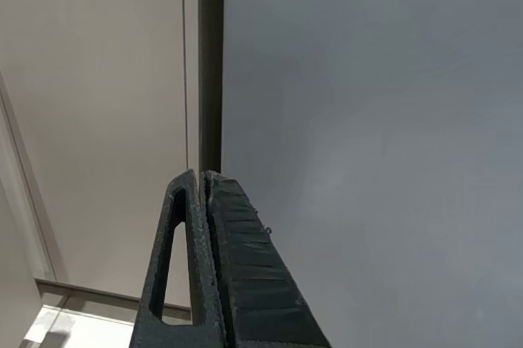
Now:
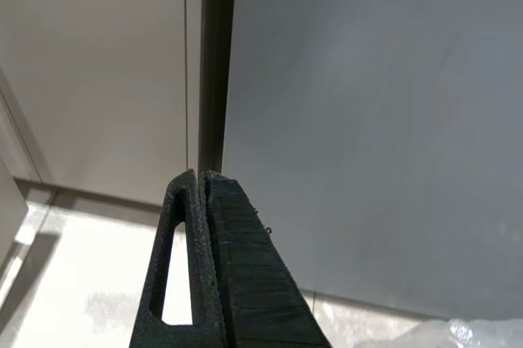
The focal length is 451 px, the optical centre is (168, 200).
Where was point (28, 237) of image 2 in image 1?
[38, 336]
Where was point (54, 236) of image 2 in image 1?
[64, 335]
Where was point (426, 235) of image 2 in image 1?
[403, 313]
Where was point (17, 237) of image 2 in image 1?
[28, 336]
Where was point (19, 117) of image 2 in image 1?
[43, 219]
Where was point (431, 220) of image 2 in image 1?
[404, 297]
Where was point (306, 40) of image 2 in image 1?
[278, 141]
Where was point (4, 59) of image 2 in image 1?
[37, 168]
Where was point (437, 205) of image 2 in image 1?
[406, 281]
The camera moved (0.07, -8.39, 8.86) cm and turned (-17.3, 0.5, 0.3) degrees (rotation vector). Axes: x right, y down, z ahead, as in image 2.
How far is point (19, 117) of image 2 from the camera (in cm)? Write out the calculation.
In image 1: (43, 219)
Lens distortion: small
Corrected for the turn = (43, 219) rotated by (17.3, -0.5, -0.3) degrees = (34, 81)
Parallax in y = 81 - 117 = -36 px
Pixels from centre = 81 - 200 = -119 px
Depth = (focal length × move down - pixels from centre × move ahead) / parallax = (451 × (-8.39) - (-119) × 8.86) / (-36) = (-3783.89 - (-1054.34)) / (-36) = -2729.55 / (-36) = 75.8 cm
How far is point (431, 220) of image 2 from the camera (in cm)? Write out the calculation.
In image 1: (404, 297)
Lens distortion: small
Corrected for the turn = (404, 297) rotated by (17.3, -0.5, -0.3) degrees = (395, 158)
Parallax in y = 158 - 220 = -62 px
Pixels from centre = 158 - 200 = -42 px
Depth = (focal length × move down - pixels from centre × move ahead) / parallax = (451 × (-8.39) - (-42) × 8.86) / (-62) = (-3783.89 - (-372.12)) / (-62) = -3411.77 / (-62) = 55.0 cm
